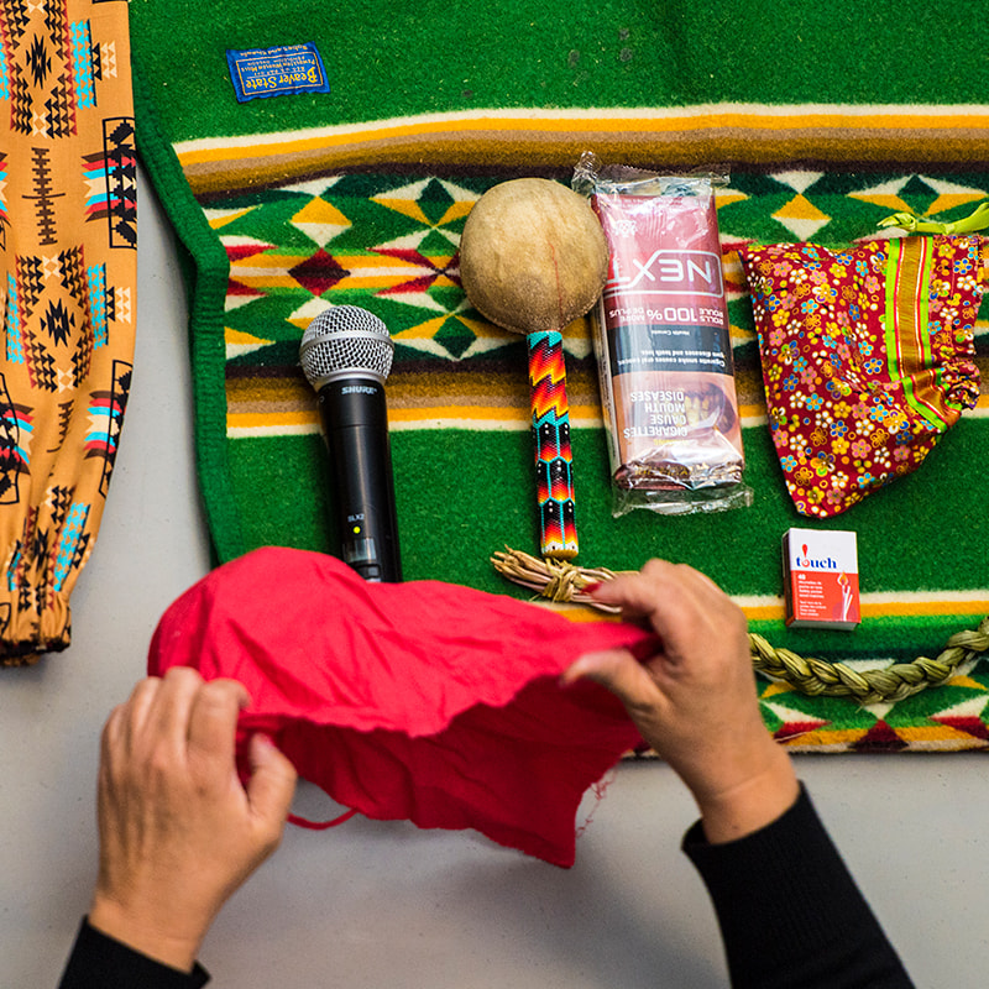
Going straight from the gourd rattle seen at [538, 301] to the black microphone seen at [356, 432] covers 12.2 cm.
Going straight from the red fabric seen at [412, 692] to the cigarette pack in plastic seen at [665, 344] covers 27.8 cm.
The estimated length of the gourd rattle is 20.7 cm.
